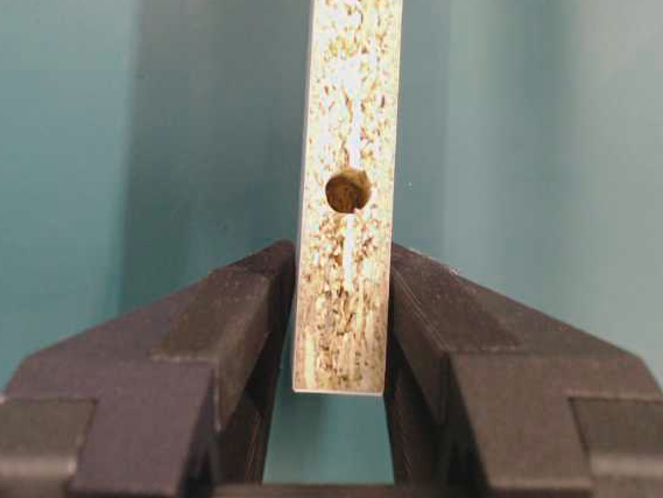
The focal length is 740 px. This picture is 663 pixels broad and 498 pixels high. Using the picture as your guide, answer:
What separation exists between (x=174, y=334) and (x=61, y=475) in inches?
1.09

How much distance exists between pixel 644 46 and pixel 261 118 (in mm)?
94

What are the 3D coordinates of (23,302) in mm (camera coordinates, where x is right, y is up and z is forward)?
(-68, -12, 162)

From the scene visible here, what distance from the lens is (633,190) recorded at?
6.97 inches

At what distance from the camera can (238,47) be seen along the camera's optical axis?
0.170 meters

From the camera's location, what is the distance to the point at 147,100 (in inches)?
6.58

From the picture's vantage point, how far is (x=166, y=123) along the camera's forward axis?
0.549 feet

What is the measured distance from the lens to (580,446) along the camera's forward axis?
0.237ft

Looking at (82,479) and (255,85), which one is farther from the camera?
(255,85)

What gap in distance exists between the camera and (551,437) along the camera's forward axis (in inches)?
2.88

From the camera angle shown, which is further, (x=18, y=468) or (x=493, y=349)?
(x=493, y=349)

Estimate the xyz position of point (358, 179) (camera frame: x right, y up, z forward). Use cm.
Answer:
(0.5, 1.3, 14.1)

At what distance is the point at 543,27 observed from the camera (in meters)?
0.177

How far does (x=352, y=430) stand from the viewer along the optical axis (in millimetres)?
168

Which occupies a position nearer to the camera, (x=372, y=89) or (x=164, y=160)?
(x=372, y=89)

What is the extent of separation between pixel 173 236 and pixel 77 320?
2.8 cm

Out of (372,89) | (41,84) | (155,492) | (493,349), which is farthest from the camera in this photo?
(41,84)

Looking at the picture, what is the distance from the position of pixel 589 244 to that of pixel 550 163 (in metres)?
0.021

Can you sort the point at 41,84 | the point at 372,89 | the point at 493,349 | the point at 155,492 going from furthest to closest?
the point at 41,84 > the point at 372,89 > the point at 493,349 > the point at 155,492

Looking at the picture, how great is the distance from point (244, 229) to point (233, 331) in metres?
0.075

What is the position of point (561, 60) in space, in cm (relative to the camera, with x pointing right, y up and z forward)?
(5.5, 4.5, 17.7)

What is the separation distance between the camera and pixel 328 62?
0.125 metres
